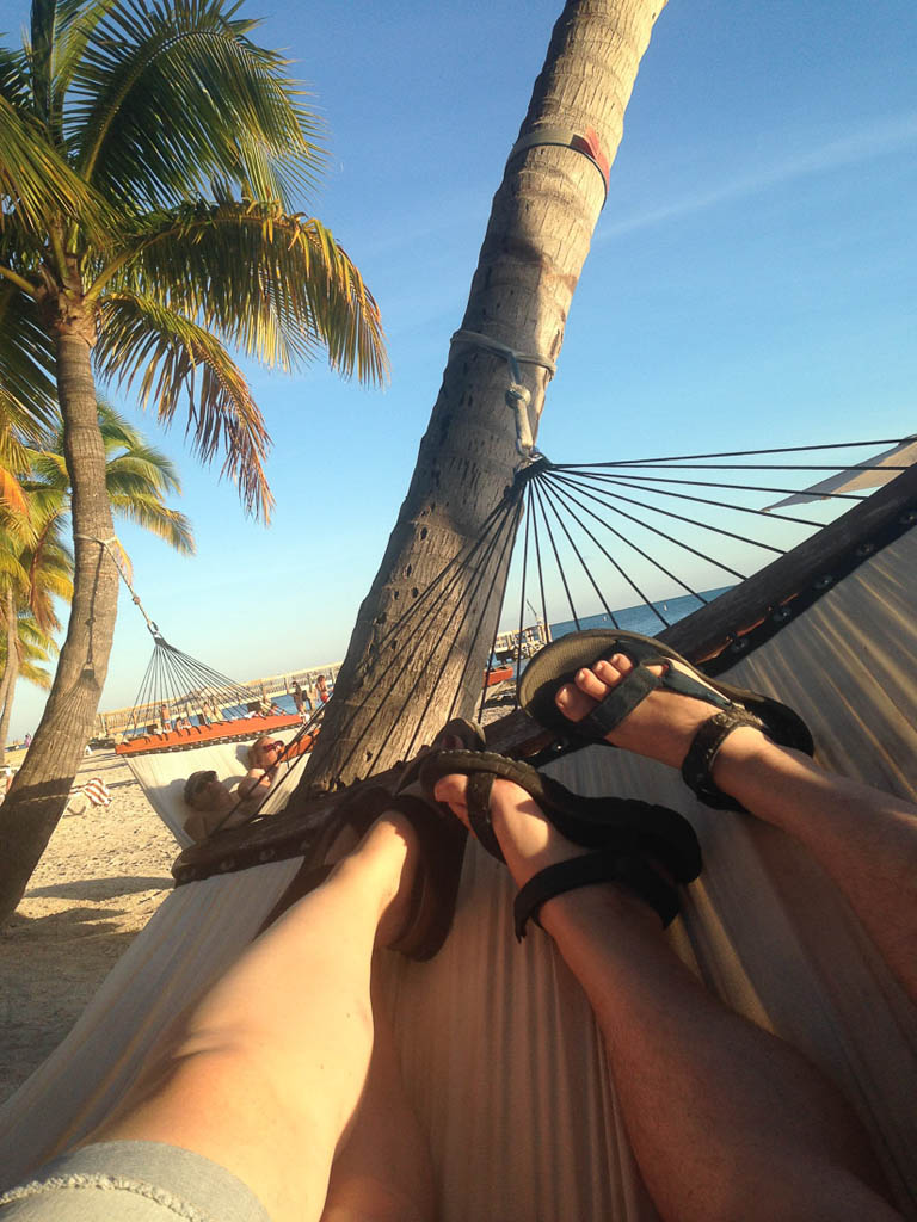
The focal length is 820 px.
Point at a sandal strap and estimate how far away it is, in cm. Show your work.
Position in the image: (591, 876)
Edges: (518, 892), (674, 887)
Apparent span = sqrt((674 - 518)**2 + (892 - 887)**2) = 156 px
True span ~ 11.6 cm
Depth = focal length * true span / apparent span = 820 * 11.6 / 156 = 61.0 cm
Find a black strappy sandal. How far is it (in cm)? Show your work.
Position in the image: (641, 687)
Edges: (528, 665), (812, 748)
Apparent span = sqrt((812 - 528)**2 + (748 - 665)**2) = 296 px
True span ~ 25.4 cm
Depth = focal length * true span / apparent span = 820 * 25.4 / 296 = 70.4 cm
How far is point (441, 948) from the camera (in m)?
0.651
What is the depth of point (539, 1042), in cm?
58.7
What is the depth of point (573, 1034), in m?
0.584
